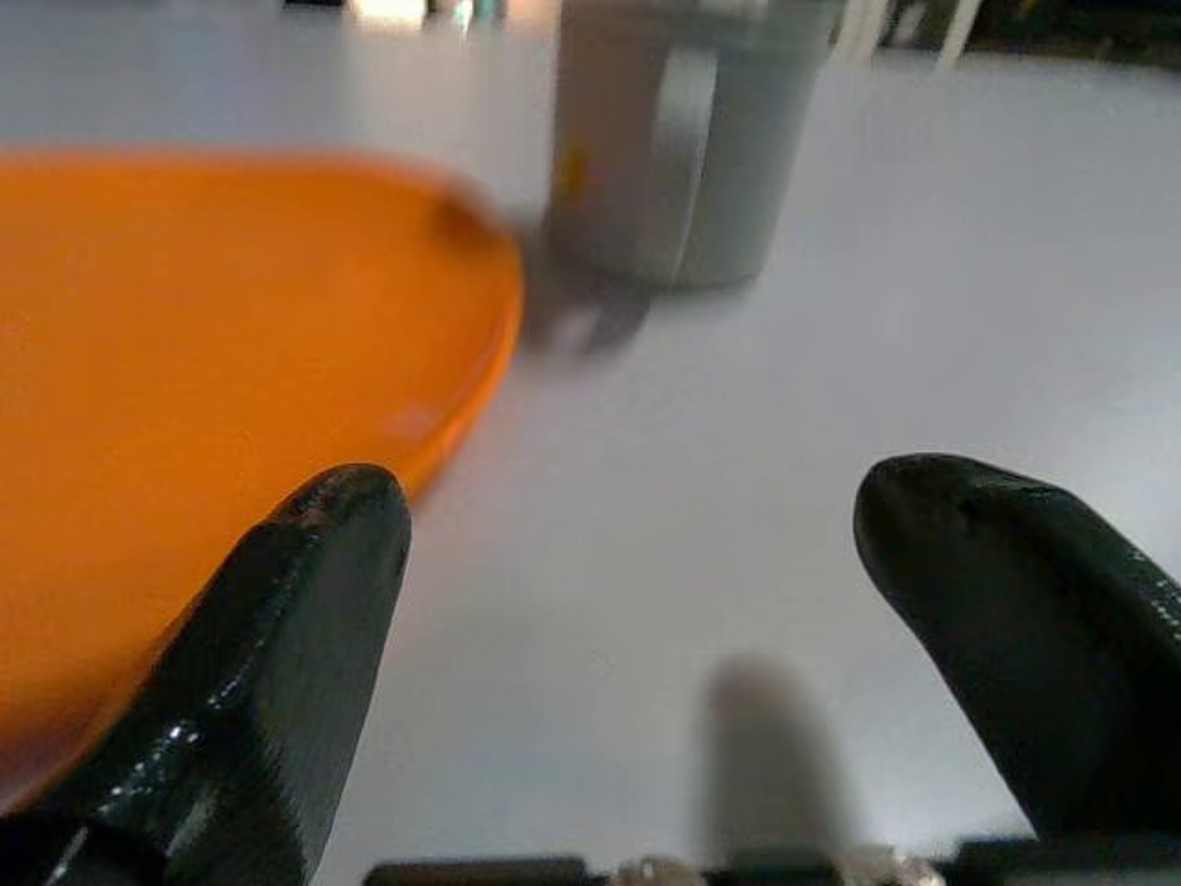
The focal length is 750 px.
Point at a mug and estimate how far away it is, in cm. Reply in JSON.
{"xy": [683, 131], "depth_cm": 19.8}
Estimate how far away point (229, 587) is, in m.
0.068
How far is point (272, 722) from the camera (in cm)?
6.3
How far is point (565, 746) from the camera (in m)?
0.110
